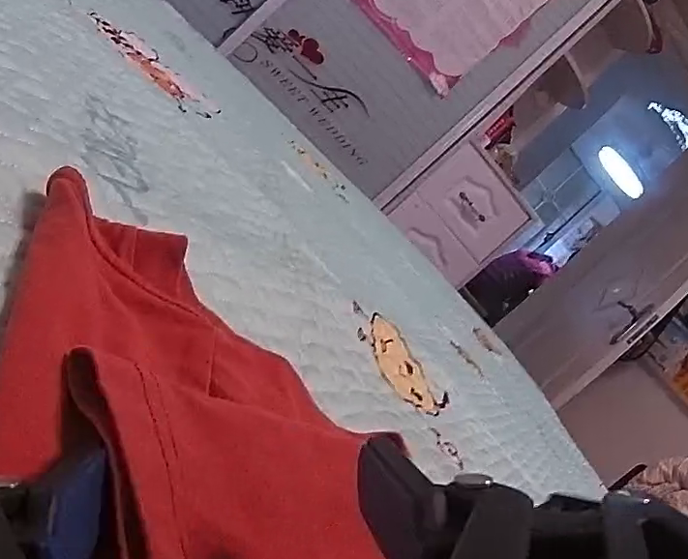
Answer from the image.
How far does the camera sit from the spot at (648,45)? 238.3 centimetres
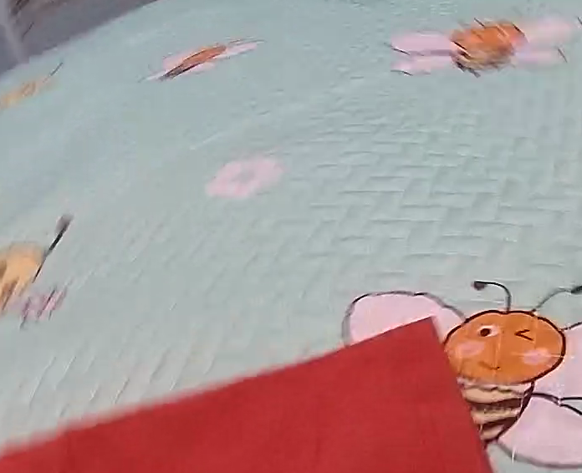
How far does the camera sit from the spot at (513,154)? 37.3 centimetres
